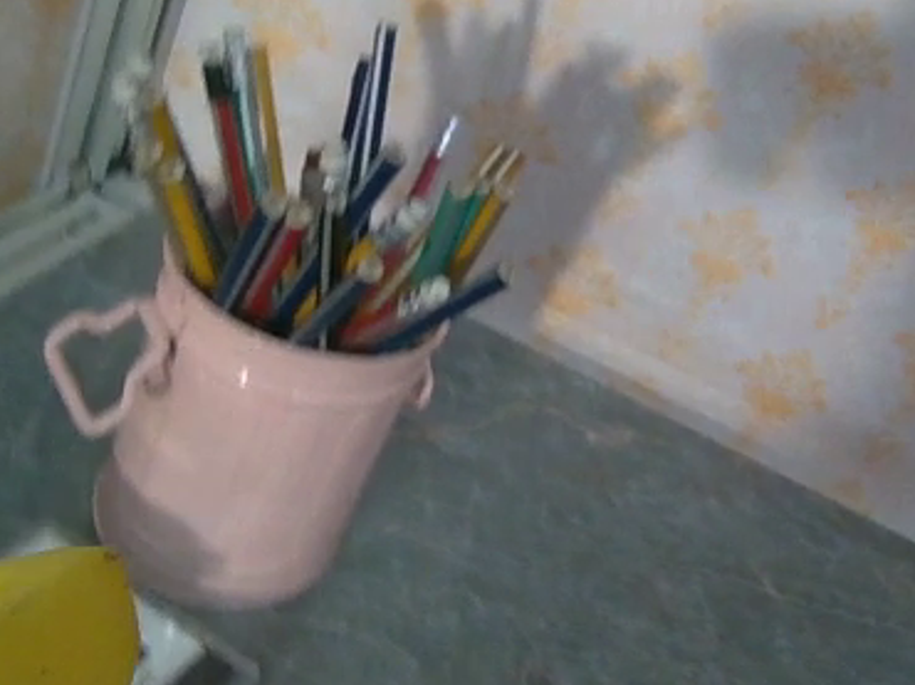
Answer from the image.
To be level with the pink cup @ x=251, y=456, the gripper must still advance seventeen centimetres.
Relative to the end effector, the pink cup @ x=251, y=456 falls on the left.
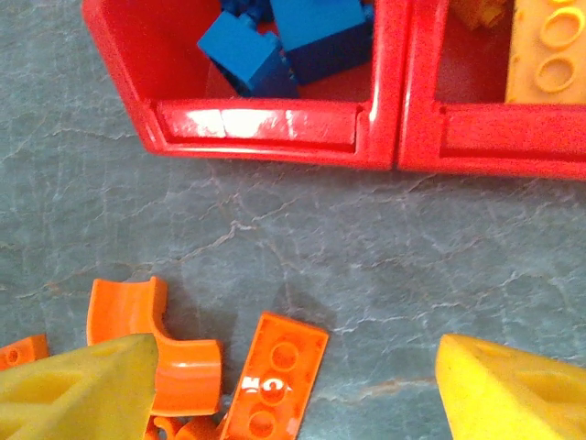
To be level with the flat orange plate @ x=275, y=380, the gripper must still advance four centimetres.
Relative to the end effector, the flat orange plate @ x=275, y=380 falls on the left.
